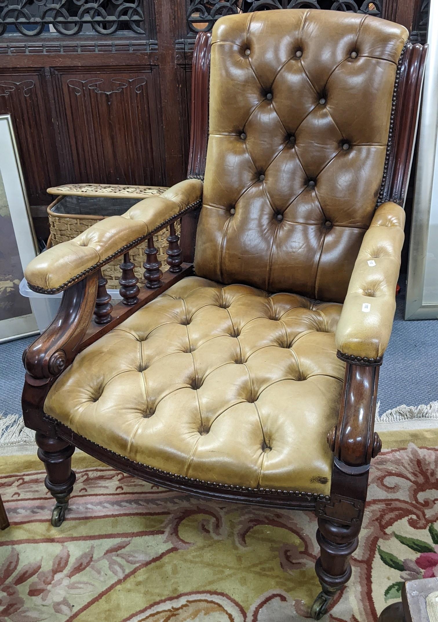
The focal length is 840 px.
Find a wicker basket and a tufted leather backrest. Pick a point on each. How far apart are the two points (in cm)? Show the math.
Wicker basket: pixel (97, 208), depth ~ 241.0 cm
Tufted leather backrest: pixel (294, 146), depth ~ 178.0 cm
Gap across the image ~ 51.4 cm
Depth gap = 241.0 - 178.0 = 63.0 cm
Straight-line distance = sqrt(gap across the image**2 + depth gap**2) = sqrt(51.4**2 + 63.0**2) = 81.3 cm
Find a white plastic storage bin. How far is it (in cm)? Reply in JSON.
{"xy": [49, 303], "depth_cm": 228.2}
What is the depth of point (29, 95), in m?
2.34
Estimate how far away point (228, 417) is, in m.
1.46
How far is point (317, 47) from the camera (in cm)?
170.6
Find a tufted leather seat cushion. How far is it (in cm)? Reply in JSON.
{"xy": [213, 386], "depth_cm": 152.3}
